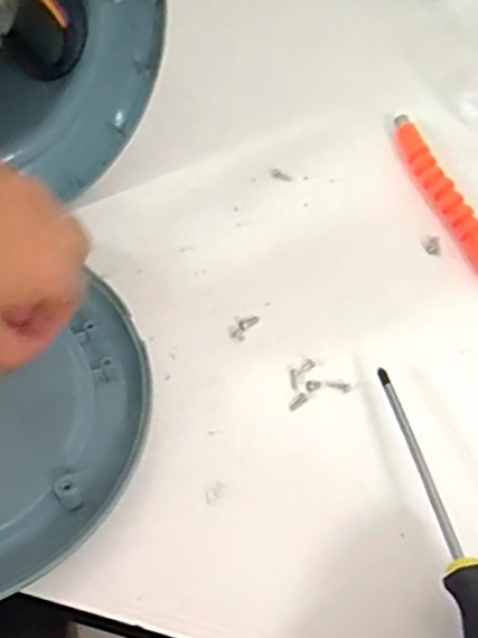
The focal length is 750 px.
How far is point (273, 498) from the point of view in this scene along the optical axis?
404 mm

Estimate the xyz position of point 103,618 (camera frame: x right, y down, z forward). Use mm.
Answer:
(-68, 151, 357)

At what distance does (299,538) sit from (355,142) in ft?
0.975

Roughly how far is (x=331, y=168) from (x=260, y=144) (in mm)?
53

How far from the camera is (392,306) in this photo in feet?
1.561

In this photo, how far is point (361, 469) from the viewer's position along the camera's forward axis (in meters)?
0.413

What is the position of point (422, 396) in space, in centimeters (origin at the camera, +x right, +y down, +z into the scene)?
(10.6, 4.7, 43.8)

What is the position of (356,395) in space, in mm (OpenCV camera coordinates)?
(68, 47, 439)

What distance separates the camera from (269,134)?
56.2 centimetres

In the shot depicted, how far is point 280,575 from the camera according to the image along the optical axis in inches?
14.92

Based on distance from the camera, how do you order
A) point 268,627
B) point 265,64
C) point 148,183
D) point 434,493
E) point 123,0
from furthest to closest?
1. point 265,64
2. point 148,183
3. point 123,0
4. point 434,493
5. point 268,627

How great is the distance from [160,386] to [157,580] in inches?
4.66

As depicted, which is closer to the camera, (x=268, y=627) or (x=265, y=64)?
(x=268, y=627)

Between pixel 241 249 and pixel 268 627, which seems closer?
pixel 268 627

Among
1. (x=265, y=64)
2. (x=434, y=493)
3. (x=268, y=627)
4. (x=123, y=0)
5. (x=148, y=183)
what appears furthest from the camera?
(x=265, y=64)

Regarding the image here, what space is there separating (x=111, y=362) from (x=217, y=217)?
0.139 meters

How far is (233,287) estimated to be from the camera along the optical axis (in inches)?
19.13

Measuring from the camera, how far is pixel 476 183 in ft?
1.750

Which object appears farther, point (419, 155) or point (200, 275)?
point (419, 155)

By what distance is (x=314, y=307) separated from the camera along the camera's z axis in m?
0.477

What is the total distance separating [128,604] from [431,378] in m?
0.217

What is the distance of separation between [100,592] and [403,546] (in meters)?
0.161

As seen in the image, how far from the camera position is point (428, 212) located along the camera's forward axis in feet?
1.712
